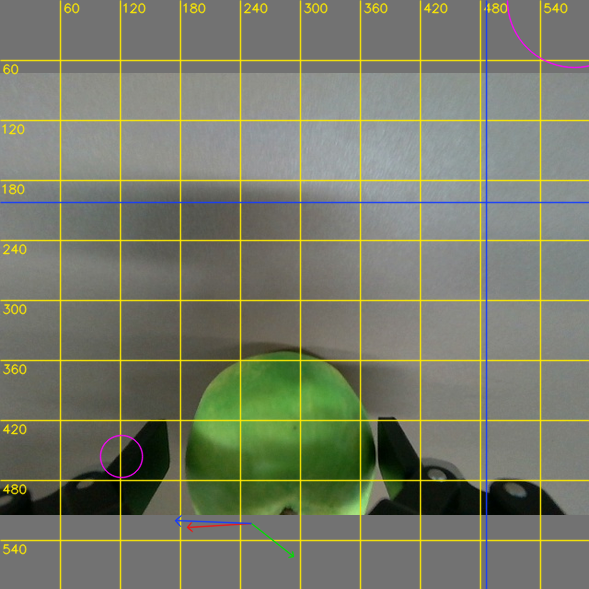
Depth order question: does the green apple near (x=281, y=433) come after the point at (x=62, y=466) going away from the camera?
No
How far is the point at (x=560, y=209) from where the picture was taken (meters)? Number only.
0.157
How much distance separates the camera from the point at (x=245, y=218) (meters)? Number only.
0.159
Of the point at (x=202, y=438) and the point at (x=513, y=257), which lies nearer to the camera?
point at (x=202, y=438)
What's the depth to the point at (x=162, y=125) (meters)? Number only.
0.148
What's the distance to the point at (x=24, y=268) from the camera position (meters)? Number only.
0.166
